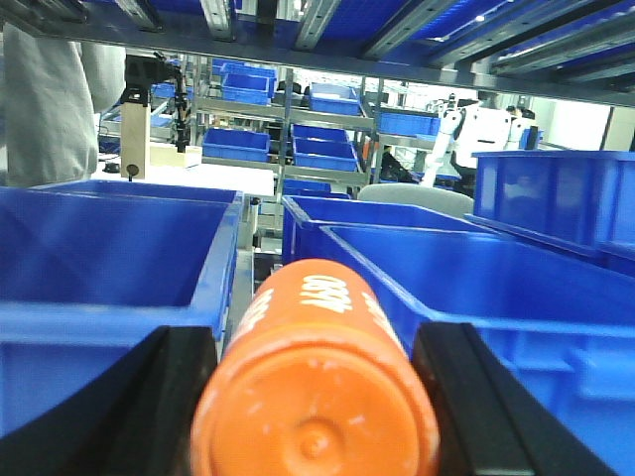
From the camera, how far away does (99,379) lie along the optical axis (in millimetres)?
89

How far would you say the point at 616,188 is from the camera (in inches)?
28.61

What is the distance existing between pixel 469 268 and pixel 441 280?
4.8 centimetres

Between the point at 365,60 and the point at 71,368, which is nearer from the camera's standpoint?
the point at 71,368

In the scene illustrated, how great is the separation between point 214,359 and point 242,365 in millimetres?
20

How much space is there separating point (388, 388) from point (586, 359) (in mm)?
322

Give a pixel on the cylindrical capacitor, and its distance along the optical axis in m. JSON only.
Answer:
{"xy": [313, 427], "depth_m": 0.087}

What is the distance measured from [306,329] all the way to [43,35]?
3.389 ft

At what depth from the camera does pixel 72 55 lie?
4.331 ft

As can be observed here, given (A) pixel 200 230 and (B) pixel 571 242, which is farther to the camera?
(B) pixel 571 242

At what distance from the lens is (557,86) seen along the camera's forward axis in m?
1.000

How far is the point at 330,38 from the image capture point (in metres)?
0.955

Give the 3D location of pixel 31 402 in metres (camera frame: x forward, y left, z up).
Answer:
(0.268, 0.149, -0.103)

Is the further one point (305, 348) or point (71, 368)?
point (71, 368)

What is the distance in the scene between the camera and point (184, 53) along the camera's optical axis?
1042 millimetres

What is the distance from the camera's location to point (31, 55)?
4.112ft

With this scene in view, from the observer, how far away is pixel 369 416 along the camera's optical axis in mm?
86

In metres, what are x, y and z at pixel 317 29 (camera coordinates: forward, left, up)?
(0.831, -0.024, 0.316)
